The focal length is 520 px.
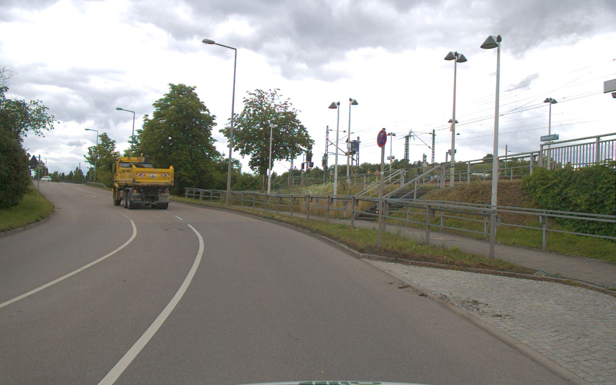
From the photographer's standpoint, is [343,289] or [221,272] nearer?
[343,289]

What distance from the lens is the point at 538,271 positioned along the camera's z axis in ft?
31.5

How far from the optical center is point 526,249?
1345 centimetres

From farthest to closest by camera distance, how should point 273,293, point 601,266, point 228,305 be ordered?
point 601,266, point 273,293, point 228,305

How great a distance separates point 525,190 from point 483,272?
30.5ft

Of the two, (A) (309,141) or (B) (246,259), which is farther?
(A) (309,141)

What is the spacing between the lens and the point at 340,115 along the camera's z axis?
93.3ft

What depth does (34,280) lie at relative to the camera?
29.7ft

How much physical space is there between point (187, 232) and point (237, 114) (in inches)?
962

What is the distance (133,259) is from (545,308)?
8636 mm

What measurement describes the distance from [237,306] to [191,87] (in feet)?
169

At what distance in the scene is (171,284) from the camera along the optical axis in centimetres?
860

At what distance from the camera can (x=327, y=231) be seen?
16.5 m

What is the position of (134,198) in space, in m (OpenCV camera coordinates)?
(-11.12, 0.55, 32.31)

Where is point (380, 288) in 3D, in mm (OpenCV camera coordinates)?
(1105, 1536, 8455)

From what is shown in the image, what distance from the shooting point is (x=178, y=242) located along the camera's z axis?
15126 millimetres

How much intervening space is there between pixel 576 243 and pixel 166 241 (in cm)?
1156

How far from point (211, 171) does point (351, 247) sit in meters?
42.7

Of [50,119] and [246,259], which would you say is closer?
[246,259]

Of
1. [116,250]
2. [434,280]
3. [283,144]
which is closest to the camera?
[434,280]

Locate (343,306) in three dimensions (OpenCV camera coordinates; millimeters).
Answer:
(421, 1563, 7253)

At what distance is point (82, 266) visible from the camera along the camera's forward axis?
35.0 feet

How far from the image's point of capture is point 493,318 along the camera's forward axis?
20.9ft
